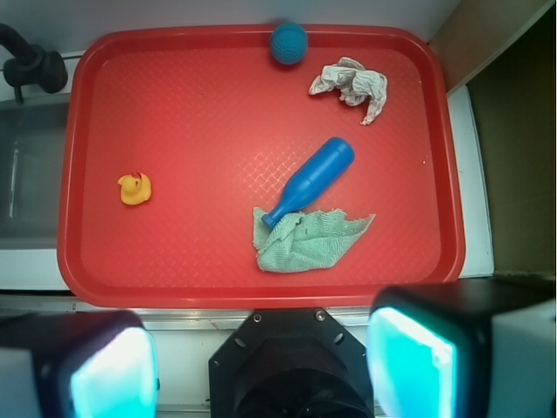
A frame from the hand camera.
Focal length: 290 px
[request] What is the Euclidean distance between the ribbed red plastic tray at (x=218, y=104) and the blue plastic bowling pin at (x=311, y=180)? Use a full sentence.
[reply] The 3D distance between the ribbed red plastic tray at (x=218, y=104) and the blue plastic bowling pin at (x=311, y=180) comes to 5 inches.
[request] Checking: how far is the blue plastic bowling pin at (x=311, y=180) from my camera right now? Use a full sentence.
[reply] Along the camera's viewing axis, the blue plastic bowling pin at (x=311, y=180) is 11 inches out.
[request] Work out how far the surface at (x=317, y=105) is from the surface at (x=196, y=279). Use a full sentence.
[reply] The distance separating the surface at (x=317, y=105) and the surface at (x=196, y=279) is roughly 9 inches.
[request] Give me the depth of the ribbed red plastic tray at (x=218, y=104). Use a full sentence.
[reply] The z-distance from the camera to the ribbed red plastic tray at (x=218, y=104) is 12 inches.
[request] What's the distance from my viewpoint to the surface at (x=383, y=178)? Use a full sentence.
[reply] The photo places the surface at (x=383, y=178) at a depth of 12 inches.
